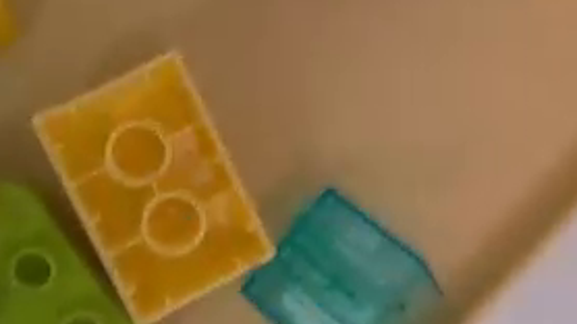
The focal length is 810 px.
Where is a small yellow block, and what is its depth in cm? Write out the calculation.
Position in the image: (142, 165)
Endpoints: (104, 85), (207, 292)
Size in the image = √((207 − 104)² + (292 − 85)²) = 231 px
Physical size ≈ 4.7 cm
Distance from the camera = focal length × physical size / size in the image = 810 × 4.7 / 231 = 16.5 cm
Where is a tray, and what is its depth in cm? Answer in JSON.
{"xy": [459, 63], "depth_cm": 20.3}
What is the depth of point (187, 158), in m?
0.168
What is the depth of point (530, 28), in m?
0.207
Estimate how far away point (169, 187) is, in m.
0.167
